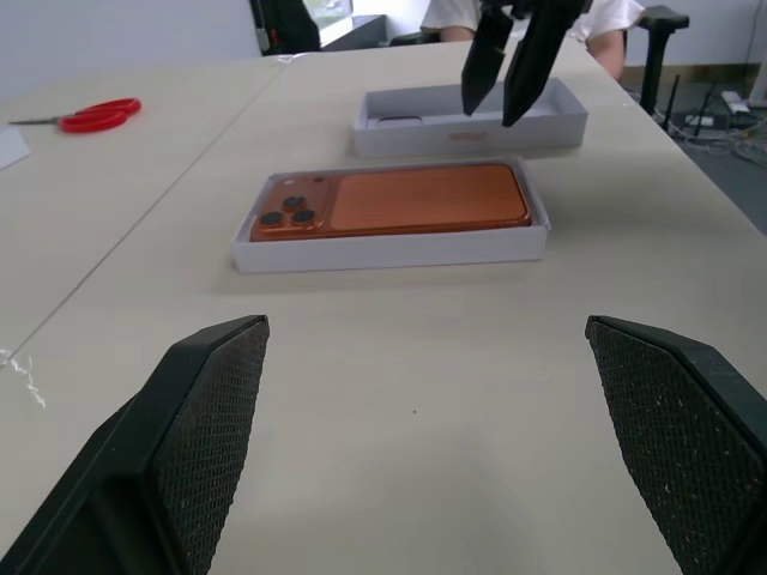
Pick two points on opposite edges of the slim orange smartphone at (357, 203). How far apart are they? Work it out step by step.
Actual span ≈ 15.4 cm
Opposite edges: (261, 209), (523, 194)
Span in the image = √((523 − 261)² + (209 − 194)²) = 262 px
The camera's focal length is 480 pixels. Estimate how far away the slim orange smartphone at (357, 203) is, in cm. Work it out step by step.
Distance = focal length × actual span ÷ span in the image = 480 × 15.4 ÷ 262 = 28.2 cm
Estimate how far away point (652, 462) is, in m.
0.079
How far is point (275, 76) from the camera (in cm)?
62.4
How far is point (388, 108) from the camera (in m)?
0.442
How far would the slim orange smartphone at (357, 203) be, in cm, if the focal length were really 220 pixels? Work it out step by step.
Distance = focal length × actual span ÷ span in the image = 220 × 15.4 ÷ 262 = 12.9 cm
